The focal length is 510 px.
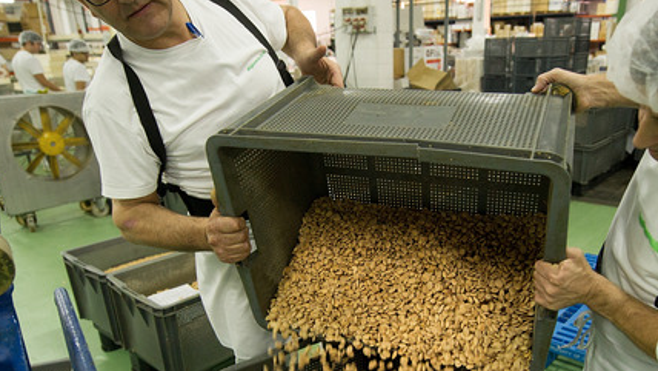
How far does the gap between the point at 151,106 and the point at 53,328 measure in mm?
2204

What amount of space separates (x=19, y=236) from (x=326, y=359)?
408 cm

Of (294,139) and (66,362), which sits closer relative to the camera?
(294,139)

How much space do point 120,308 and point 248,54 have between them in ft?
4.92

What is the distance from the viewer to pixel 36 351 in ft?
9.14

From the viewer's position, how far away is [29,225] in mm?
4636

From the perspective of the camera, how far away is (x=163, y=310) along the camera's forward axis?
208 centimetres

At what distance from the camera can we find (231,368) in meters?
1.26

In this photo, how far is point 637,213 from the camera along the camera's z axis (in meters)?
1.05

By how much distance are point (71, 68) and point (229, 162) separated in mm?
5658

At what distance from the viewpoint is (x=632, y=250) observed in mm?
1045

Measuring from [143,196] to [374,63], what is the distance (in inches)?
190

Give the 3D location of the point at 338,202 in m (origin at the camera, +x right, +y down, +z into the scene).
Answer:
(0.03, 0.05, 1.47)

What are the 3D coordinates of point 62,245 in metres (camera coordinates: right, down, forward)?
(-2.10, 0.49, 4.24)

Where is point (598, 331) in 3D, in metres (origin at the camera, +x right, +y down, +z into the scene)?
(0.65, 0.35, 1.16)

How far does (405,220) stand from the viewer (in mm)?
1332

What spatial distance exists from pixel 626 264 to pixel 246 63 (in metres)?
1.08

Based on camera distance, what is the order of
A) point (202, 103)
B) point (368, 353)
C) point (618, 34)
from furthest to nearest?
point (202, 103)
point (368, 353)
point (618, 34)

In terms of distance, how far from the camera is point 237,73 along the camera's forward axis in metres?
1.43

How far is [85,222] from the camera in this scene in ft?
15.7

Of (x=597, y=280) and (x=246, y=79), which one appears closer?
(x=597, y=280)

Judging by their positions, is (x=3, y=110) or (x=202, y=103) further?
(x=3, y=110)

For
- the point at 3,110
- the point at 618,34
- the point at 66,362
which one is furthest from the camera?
the point at 3,110
